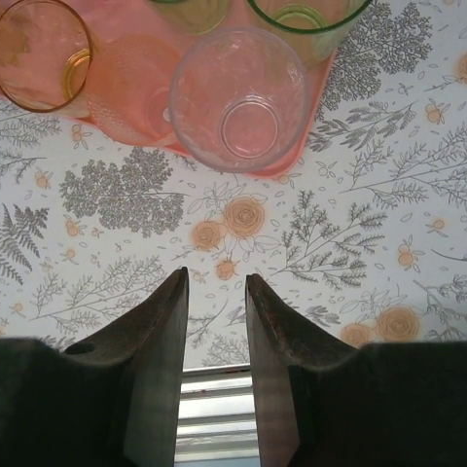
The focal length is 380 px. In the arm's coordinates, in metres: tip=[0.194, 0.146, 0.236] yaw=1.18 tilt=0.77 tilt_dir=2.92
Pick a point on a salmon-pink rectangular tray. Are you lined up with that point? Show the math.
Salmon-pink rectangular tray: at (109, 18)
Where the gripper would land if lowered vertically: (257, 225)
Gap right in the picture ≈ -0.144 m
Gap up in the picture ≈ 0.196 m
Picture right, in the arm's axes = (cos(yaw), sin(yaw)) = (cos(1.18), sin(1.18)) = (0.381, 0.925)
Picture up, in the arm's axes = (-sin(yaw), cos(yaw)) = (-0.925, 0.381)
Move = gap right × picture right + gap up × picture up = -0.144 × (0.381, 0.925) + 0.196 × (-0.925, 0.381) = (-0.236, -0.059) m
New position = tip + move = (0.194, 0.146) + (-0.236, -0.059) = (-0.042, 0.087) m
Length of the move = √((-0.236)² + (-0.059)²) = 0.243 m
Lined up (within 0.02 m)? 0.243 ≥ 0.02, so no
